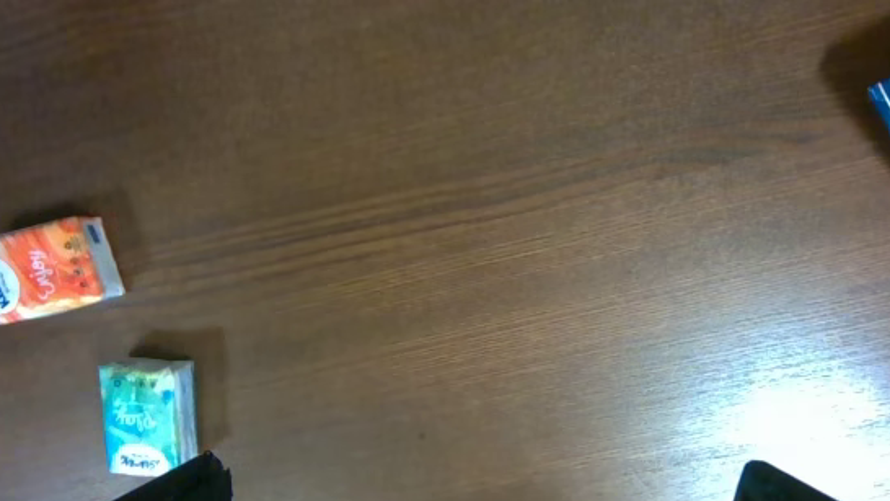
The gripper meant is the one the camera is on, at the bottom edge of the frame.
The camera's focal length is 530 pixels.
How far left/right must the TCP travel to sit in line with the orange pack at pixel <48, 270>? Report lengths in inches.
Roughly 10.7 in to the left.
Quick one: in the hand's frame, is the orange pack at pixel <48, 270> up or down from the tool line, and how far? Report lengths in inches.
It's 2.1 in down in the gripper's frame.
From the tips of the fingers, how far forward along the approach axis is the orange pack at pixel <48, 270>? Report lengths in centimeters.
23.1 cm forward.
